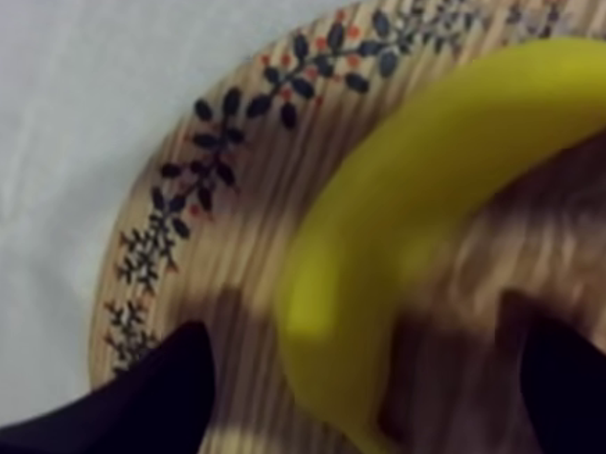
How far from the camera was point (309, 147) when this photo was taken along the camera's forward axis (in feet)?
0.56

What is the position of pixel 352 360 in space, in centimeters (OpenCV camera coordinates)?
(1.4, 4.0, 15.6)

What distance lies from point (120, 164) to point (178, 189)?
3.5cm

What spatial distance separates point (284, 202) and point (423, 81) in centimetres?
5.9

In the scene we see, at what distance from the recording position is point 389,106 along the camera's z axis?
0.16 m

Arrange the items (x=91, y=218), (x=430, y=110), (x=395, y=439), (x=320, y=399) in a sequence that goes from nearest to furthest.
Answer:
(x=430, y=110)
(x=320, y=399)
(x=395, y=439)
(x=91, y=218)

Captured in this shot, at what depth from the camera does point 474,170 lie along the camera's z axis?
0.14 m

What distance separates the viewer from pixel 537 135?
0.429ft

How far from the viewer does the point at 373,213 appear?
141mm

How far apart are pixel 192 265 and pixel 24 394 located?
0.13 m

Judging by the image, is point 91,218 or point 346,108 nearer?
point 346,108

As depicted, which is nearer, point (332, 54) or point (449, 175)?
point (449, 175)

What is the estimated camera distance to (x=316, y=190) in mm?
174

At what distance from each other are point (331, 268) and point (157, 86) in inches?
3.92

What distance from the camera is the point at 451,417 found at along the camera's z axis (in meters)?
0.18

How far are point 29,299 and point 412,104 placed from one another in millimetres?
187

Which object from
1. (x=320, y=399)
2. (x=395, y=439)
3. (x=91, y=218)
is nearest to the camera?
(x=320, y=399)

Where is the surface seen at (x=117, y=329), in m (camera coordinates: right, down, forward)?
(-0.072, 0.039, 0.195)

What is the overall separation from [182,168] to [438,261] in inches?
3.60

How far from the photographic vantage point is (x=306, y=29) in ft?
0.54

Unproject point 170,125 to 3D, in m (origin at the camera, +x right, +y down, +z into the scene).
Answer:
(-0.049, -0.037, 0.190)

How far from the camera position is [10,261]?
0.22m
